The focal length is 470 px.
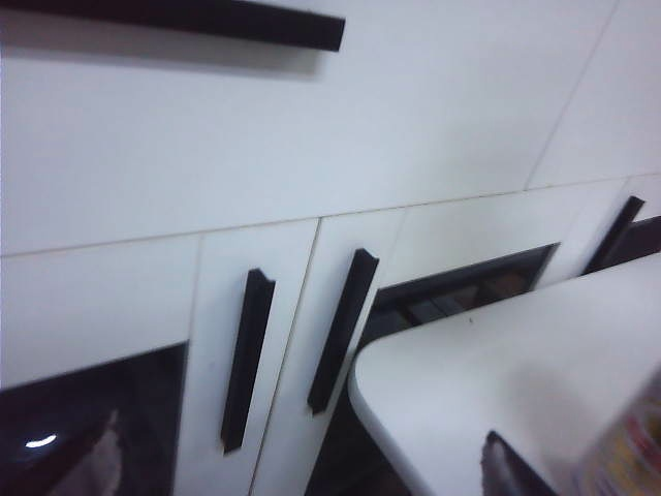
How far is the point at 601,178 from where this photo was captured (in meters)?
0.48

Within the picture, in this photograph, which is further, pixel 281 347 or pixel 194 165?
pixel 281 347

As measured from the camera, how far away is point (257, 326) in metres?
0.28

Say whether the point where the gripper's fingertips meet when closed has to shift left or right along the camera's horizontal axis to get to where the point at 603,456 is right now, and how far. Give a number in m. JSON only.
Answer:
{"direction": "right", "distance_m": 0.155}

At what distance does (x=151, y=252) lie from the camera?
0.23 meters

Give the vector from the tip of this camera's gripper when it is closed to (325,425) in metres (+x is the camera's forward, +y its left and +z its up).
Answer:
(0.338, 0.003, -0.124)

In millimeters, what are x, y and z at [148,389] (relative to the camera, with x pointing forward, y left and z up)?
(280, 114, -83)

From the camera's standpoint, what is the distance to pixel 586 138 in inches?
16.14

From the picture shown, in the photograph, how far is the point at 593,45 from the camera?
33.8 centimetres

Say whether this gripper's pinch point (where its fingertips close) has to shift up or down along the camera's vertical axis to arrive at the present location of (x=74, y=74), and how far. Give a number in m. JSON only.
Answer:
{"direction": "up", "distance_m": 0.101}

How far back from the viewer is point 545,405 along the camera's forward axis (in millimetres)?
346

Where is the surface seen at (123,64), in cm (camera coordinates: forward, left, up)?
(17.8, 8.1, 7.0)

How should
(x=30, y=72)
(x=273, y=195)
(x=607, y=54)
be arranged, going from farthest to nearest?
1. (x=607, y=54)
2. (x=273, y=195)
3. (x=30, y=72)

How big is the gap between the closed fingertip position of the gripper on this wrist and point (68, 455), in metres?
0.04

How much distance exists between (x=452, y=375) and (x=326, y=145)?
0.664 feet

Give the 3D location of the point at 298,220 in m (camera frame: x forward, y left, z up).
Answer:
(0.274, 0.024, 0.017)

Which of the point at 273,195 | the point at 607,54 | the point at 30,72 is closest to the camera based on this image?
the point at 30,72

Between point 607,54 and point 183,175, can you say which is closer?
point 183,175

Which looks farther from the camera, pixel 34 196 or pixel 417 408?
pixel 417 408

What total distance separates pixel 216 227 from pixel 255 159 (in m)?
0.04

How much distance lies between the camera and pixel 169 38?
182 mm

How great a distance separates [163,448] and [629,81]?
1.522 ft

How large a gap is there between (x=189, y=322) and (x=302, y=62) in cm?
15.5

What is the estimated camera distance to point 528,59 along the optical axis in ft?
1.01

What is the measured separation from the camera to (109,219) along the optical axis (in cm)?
20.8

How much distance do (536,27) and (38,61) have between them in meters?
0.27

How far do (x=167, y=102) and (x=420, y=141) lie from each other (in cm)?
15.8
